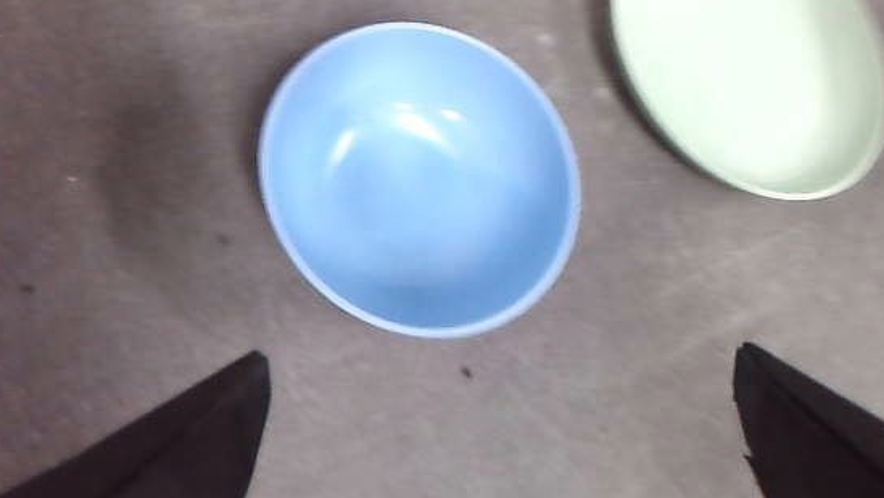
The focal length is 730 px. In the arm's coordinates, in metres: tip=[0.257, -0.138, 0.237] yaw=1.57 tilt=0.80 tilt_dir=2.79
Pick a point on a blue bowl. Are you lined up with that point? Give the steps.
Blue bowl: at (421, 176)
Spot straight below the gripper: (338, 443)
Offset right in the image: about 0.028 m
Offset up in the image: about 0.122 m
Image right, in the arm's axes = (cos(yaw), sin(yaw)) = (cos(1.57), sin(1.57)) = (0.001, 1.000)
Image up, in the arm's axes = (-sin(yaw), cos(yaw)) = (-1.000, 0.001)
Move = offset right * image right + offset up * image up = 0.028 * (0.001, 1.000) + 0.122 * (-1.000, 0.001) = (-0.122, 0.028) m
Goal = tip + move = (0.257, -0.138) + (-0.122, 0.028) = (0.135, -0.110) m
Length of the move = sqrt((-0.122)^2 + 0.028^2) = 0.125 m
Lined up (within 0.02 m)? 0.125 >= 0.02, so no
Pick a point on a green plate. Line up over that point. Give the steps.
Green plate: at (751, 45)
Spot straight below the gripper: (338, 443)
Offset right in the image: about 0.238 m
Offset up in the image: about 0.242 m
Image right, in the arm's axes = (cos(yaw), sin(yaw)) = (cos(1.57), sin(1.57)) = (0.001, 1.000)
Image up, in the arm's axes = (-sin(yaw), cos(yaw)) = (-1.000, 0.001)
Move = offset right * image right + offset up * image up = 0.238 * (0.001, 1.000) + 0.242 * (-1.000, 0.001) = (-0.242, 0.238) m
Goal = tip + move = (0.257, -0.138) + (-0.242, 0.238) = (0.015, 0.100) m
Length of the move = sqrt((-0.242)^2 + 0.238^2) = 0.339 m
Lined up before the move (within 0.02 m)? 0.339 >= 0.02, so no
